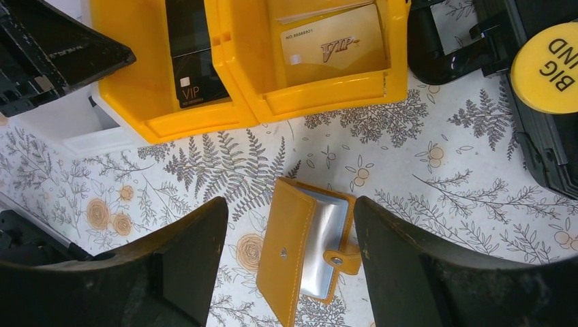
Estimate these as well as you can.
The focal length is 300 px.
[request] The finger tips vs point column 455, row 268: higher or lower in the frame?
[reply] higher
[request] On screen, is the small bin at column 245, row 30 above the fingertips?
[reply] yes
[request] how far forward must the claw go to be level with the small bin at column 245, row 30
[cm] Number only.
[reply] 13.8
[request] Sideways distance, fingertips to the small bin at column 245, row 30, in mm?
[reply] left 34
